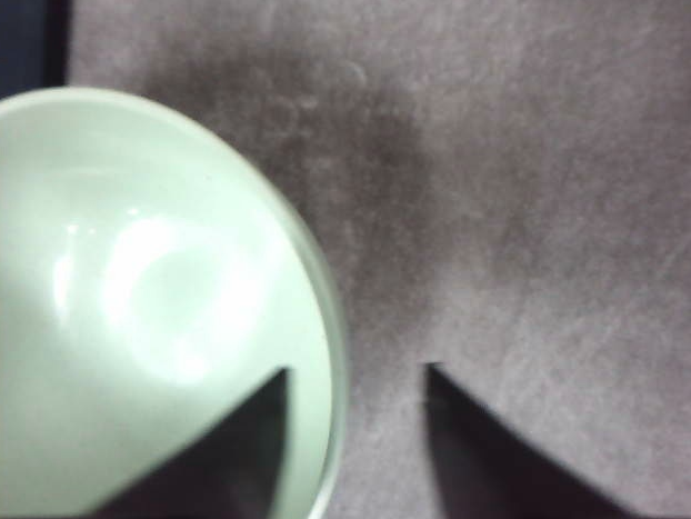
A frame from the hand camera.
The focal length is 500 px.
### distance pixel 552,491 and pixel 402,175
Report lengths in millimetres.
My estimate is 103 mm.

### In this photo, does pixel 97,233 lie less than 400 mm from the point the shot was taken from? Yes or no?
Yes

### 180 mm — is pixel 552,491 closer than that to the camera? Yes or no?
Yes

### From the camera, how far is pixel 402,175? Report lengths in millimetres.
About 155 mm.

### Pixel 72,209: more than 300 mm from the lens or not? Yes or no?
No

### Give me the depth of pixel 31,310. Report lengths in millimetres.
Depth: 162 mm.

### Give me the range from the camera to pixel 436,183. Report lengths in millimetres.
153 mm from the camera.

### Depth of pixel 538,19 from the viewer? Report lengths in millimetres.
Pixel 538,19 sits about 142 mm away.

